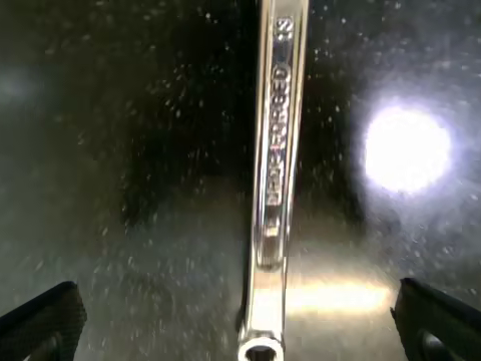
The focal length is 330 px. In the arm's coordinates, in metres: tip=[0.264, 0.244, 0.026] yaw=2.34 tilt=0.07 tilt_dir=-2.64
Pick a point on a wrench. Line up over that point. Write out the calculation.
Wrench: pixel (274, 171)
Going straight down, the gripper lands at: (234, 255)
Offset right in the picture ≈ 0.013 m
Offset up in the picture ≈ 0.035 m
Picture right, in the arm's axes = (cos(yaw), sin(yaw)) = (cos(2.34), sin(2.34)) = (-0.696, 0.718)
Picture up, in the arm's axes = (-sin(yaw), cos(yaw)) = (-0.718, -0.696)
Move = offset right * picture right + offset up * picture up = 0.013 * (-0.696, 0.718) + 0.035 * (-0.718, -0.696) = (-0.034, -0.015) m
Target = tip + move = (0.264, 0.244) + (-0.034, -0.015) = (0.230, 0.229) m
Length of the move = sqrt((-0.034)^2 + (-0.015)^2) = 0.037 m
Lined up before the move (within 0.02 m)? 0.037 >= 0.02, so no
